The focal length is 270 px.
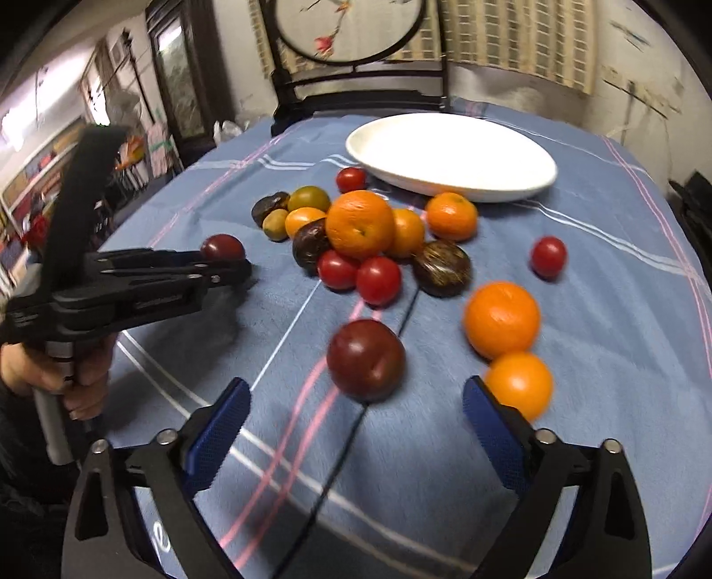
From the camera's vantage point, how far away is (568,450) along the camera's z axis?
2.10 inches

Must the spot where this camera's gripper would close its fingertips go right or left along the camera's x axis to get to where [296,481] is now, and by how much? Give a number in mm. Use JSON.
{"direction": "left", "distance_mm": 33}

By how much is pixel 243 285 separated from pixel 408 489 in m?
0.190

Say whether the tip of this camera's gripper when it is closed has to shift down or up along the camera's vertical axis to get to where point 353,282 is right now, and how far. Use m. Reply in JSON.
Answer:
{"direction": "up", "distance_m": 0.050}

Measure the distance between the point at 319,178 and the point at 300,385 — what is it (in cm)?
24.6

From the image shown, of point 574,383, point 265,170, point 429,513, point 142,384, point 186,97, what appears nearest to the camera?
point 429,513

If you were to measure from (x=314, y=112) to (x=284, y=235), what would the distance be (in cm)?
42.8

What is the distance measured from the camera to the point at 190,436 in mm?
66

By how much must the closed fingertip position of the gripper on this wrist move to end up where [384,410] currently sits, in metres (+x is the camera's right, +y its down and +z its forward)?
(0.013, 0.022, 0.011)

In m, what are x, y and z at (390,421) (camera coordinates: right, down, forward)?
(0.018, 0.063, 0.136)

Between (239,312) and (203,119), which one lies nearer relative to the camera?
(239,312)

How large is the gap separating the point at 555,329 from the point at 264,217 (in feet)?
0.865

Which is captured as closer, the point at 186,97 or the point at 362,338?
the point at 362,338

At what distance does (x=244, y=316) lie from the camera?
19.4 centimetres

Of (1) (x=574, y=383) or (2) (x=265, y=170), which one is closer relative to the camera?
(1) (x=574, y=383)

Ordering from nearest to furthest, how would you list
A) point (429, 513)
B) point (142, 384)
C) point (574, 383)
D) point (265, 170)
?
point (429, 513) < point (574, 383) < point (142, 384) < point (265, 170)

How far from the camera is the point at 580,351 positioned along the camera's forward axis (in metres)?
0.137

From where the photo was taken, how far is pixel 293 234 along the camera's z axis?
214mm

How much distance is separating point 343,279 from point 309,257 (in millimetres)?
30

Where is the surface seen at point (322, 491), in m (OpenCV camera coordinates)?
(-0.018, 0.096, 0.115)

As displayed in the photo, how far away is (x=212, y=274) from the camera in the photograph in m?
0.160

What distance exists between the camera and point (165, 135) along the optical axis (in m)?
1.241

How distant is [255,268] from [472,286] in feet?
0.577

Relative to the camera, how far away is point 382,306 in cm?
18.4

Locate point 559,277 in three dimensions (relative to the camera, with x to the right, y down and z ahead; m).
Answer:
(0.162, -0.020, 0.176)

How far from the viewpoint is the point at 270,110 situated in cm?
123.0

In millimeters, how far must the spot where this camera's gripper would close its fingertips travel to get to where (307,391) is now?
41
